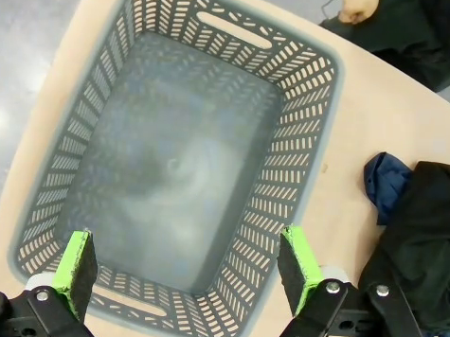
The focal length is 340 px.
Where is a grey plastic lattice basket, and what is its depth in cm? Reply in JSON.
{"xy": [190, 138], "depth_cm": 40.5}
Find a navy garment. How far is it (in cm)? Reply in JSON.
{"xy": [387, 175], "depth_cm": 41.2}
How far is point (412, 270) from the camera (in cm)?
33.9
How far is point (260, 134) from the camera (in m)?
0.41
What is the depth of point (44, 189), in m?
0.29
